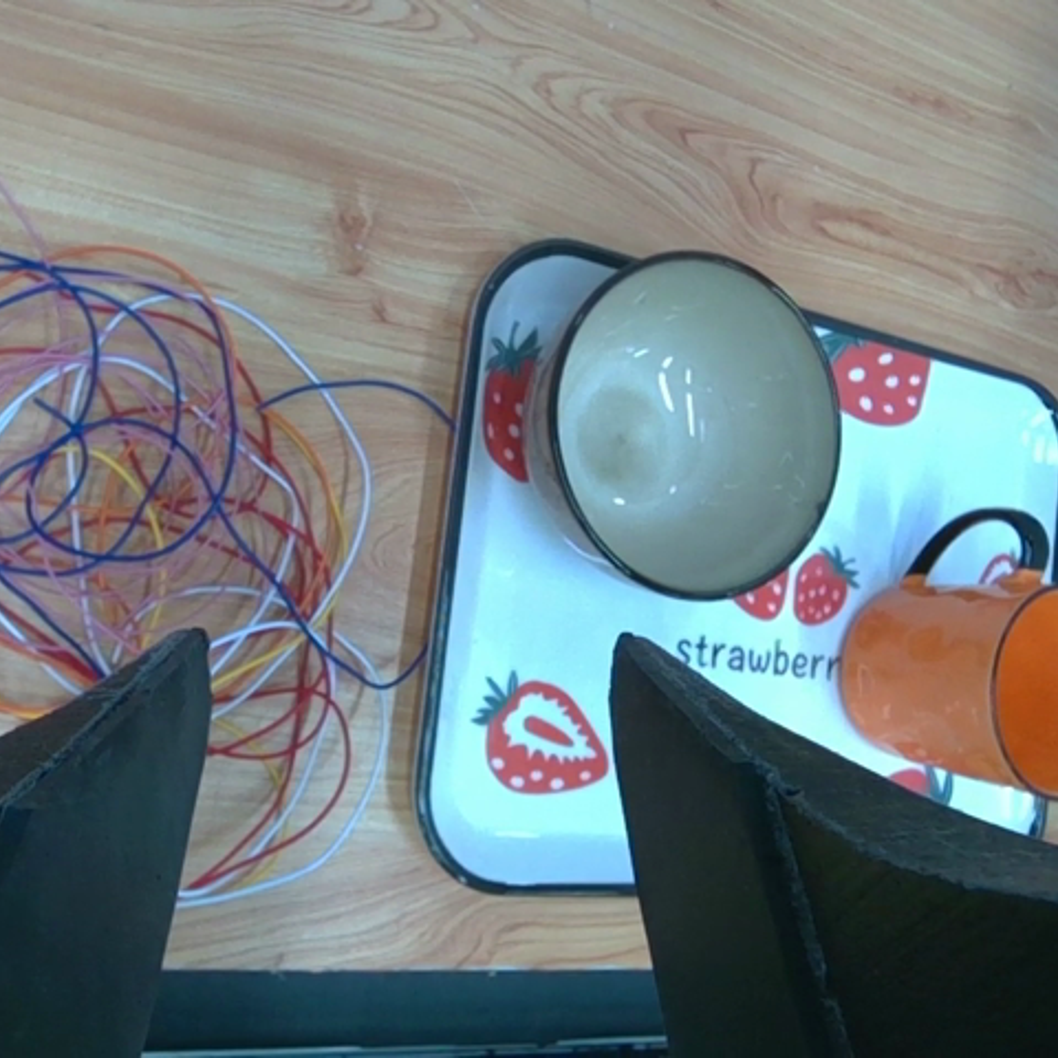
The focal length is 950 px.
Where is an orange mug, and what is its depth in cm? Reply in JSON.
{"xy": [984, 666], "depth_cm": 38.2}
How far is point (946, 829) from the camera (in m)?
0.078
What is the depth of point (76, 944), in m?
0.090
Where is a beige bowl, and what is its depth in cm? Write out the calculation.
Location: (684, 395)
Edges: (611, 565), (769, 282)
Size in pixels = √((769 − 611)² + (565 − 282)²) = 324 px
True size ≈ 12.4 cm
Distance = focal length × true size / size in pixels = 950 × 12.4 / 324 = 36.4 cm
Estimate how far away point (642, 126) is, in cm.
42.6
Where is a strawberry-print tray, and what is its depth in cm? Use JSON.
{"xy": [957, 441], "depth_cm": 48.8}
